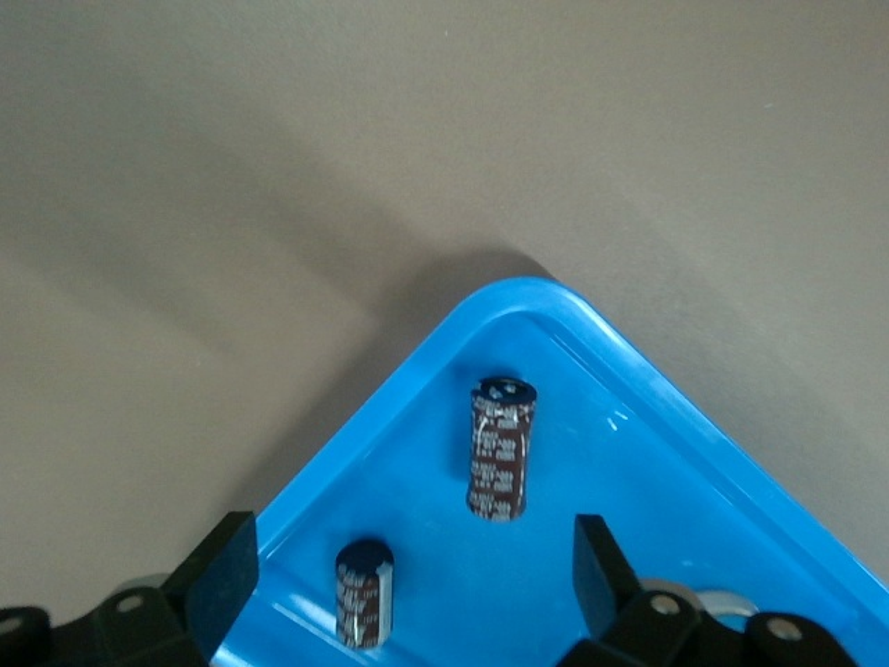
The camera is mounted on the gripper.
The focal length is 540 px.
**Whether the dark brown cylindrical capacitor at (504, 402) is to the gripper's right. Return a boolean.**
True

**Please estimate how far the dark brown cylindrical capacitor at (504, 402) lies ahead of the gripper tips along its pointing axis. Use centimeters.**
About 6.9 cm.

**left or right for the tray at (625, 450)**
Right, no doubt.

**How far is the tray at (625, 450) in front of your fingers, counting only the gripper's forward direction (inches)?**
4.1 in from the fingertips.

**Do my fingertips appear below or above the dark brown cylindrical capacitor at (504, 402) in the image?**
The fingertips appear below the dark brown cylindrical capacitor at (504, 402) in the image.

